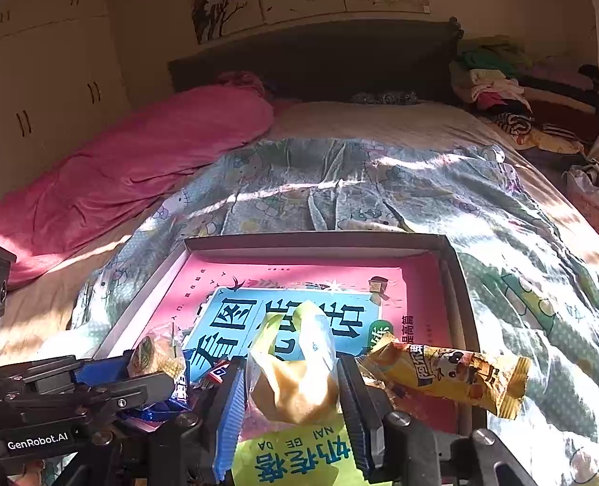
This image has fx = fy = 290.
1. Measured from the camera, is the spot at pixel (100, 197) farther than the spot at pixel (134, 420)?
Yes.
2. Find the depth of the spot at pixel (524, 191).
416 millimetres.
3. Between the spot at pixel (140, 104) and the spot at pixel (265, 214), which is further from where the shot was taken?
The spot at pixel (140, 104).
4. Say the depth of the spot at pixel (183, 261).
341 millimetres.
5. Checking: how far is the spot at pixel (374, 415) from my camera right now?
73 millimetres.
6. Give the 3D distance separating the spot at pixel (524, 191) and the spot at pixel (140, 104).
2816 millimetres.
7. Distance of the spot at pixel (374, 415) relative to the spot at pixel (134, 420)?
173 millimetres.
